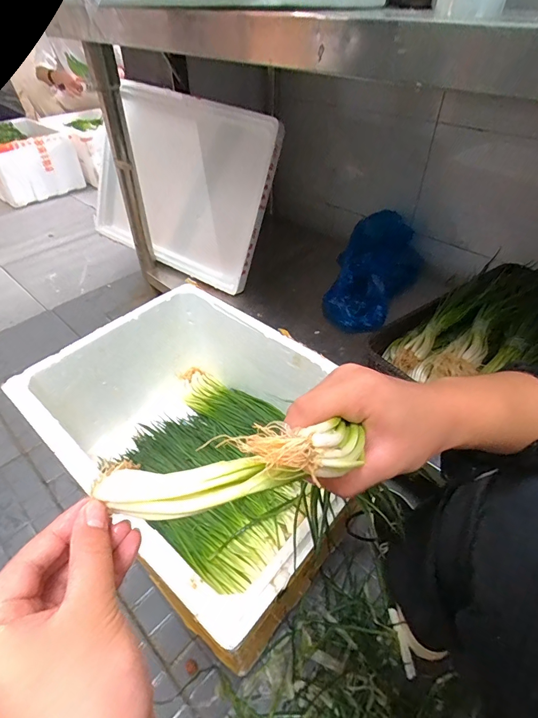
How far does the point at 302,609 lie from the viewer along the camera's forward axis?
690mm

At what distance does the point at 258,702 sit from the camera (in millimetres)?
603

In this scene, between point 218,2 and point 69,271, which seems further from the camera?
point 69,271

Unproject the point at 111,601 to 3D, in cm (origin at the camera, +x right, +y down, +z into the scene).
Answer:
(-8.2, 12.6, 19.8)

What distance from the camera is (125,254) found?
1.524m

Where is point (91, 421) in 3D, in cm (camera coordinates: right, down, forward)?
(-39.4, 13.8, 84.5)

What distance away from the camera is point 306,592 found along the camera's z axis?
0.701 meters

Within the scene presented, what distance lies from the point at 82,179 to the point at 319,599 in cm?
218.9

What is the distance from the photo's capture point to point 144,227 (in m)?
1.056

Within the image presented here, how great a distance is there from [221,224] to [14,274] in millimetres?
979

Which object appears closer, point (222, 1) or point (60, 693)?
point (60, 693)

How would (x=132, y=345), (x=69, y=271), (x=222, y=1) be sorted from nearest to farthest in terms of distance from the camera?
1. (x=222, y=1)
2. (x=132, y=345)
3. (x=69, y=271)

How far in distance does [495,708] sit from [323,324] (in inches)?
29.45

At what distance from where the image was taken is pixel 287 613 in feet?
2.233

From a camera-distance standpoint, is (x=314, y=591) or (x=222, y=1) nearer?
(x=222, y=1)

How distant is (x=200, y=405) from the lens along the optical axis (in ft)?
3.143

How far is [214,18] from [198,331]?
58.4cm

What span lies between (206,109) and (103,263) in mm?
812

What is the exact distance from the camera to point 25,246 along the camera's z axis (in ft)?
5.412

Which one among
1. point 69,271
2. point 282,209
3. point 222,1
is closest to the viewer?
point 222,1

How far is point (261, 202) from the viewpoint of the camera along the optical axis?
3.097 ft

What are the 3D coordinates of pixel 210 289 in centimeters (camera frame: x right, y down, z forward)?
(-16.7, -19.6, 108.1)

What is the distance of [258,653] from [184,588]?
0.305 m
